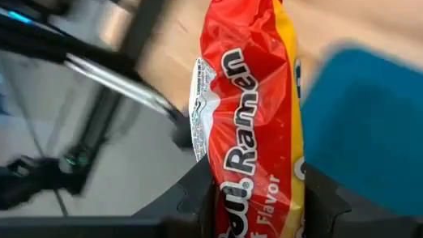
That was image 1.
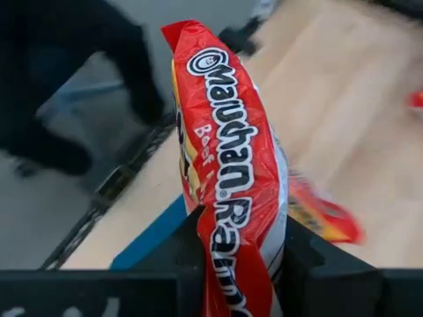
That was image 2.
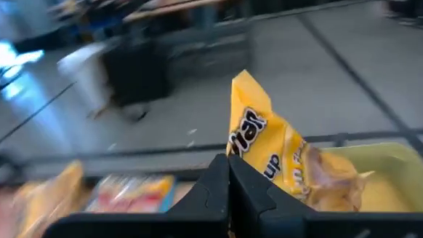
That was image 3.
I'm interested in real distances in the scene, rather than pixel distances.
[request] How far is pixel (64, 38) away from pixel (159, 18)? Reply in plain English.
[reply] It comes to 3.146 m.
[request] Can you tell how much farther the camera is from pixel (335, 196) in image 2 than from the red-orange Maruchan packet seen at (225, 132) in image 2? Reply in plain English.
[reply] My estimate is 0.236 m.
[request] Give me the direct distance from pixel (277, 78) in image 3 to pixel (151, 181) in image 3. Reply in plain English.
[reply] About 2.260 m.
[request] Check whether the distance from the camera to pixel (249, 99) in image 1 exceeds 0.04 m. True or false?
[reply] true
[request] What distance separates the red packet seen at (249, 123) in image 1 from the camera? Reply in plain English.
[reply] 0.075 m, roughly.
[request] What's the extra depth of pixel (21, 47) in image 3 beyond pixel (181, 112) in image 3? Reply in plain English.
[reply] Depth difference is 2.331 m.
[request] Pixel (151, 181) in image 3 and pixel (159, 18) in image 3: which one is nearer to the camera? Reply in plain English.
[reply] Pixel (151, 181) in image 3 is closest.
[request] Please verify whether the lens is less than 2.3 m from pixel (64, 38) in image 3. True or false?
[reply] false
